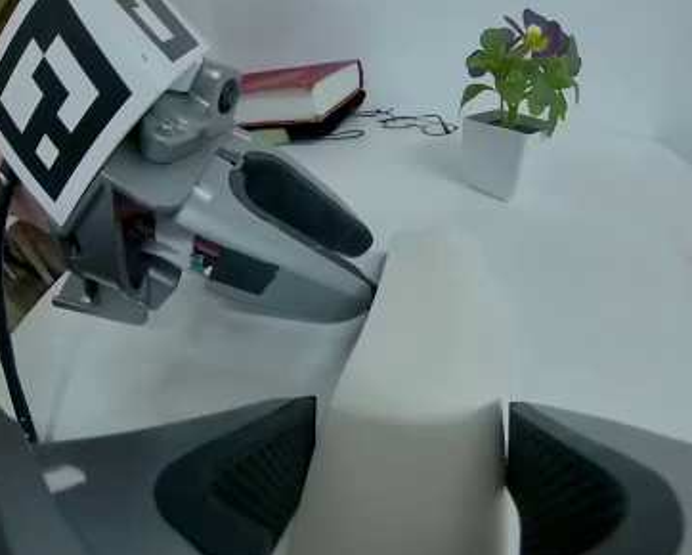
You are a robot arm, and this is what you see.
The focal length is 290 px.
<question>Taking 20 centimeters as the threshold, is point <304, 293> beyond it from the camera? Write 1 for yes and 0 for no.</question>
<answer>0</answer>
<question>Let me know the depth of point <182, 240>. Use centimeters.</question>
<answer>The camera is 11.8 centimeters from point <182, 240>.</answer>
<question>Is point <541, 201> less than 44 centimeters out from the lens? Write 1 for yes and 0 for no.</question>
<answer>1</answer>
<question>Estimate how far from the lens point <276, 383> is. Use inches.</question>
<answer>The camera is 5.6 inches from point <276, 383>.</answer>
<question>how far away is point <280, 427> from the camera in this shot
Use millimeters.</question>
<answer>Close to 74 millimeters.</answer>
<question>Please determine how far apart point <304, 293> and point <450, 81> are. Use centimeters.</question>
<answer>Approximately 46.5 centimeters.</answer>
